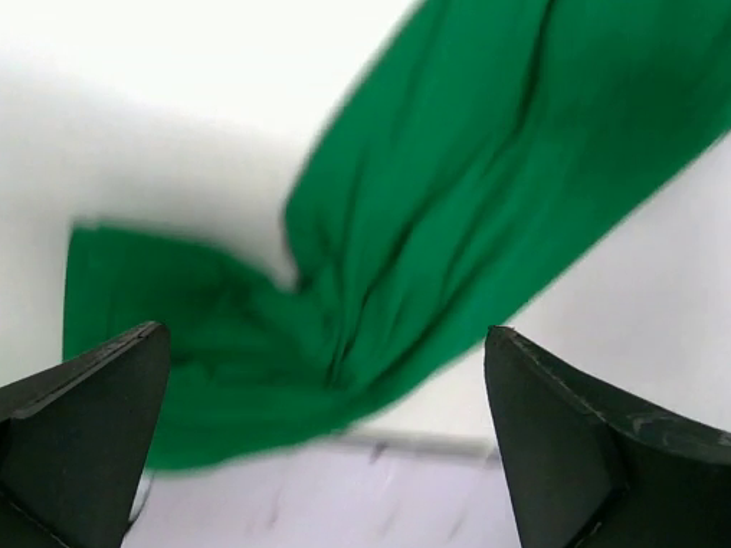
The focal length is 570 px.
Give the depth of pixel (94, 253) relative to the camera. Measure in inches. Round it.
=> Roughly 13in.
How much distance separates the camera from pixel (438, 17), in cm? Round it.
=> It's roughly 32cm from the lens.
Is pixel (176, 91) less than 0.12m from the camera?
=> Nope.
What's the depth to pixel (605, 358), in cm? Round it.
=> The camera is 45cm from pixel (605, 358).
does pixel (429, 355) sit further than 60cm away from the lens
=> Nope.
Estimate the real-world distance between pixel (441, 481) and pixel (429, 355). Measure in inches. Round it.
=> 5in
